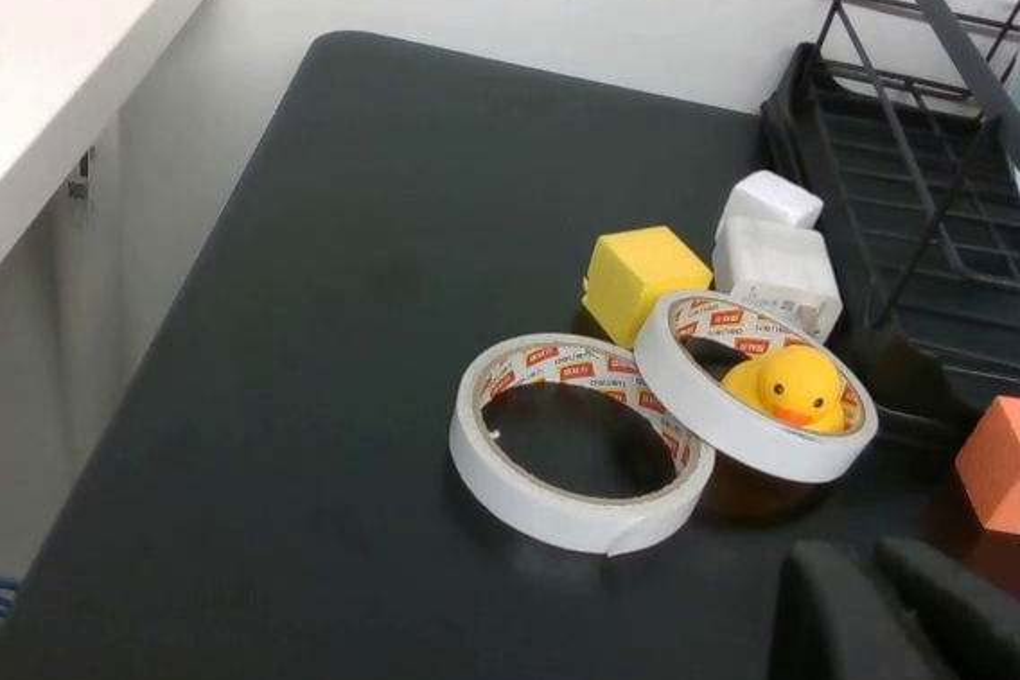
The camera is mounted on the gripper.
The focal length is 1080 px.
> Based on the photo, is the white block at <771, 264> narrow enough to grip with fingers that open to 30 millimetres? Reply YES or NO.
NO
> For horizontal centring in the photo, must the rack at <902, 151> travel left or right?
Left
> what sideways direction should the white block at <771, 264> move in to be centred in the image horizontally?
Left
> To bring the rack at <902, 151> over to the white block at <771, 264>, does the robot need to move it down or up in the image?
Down
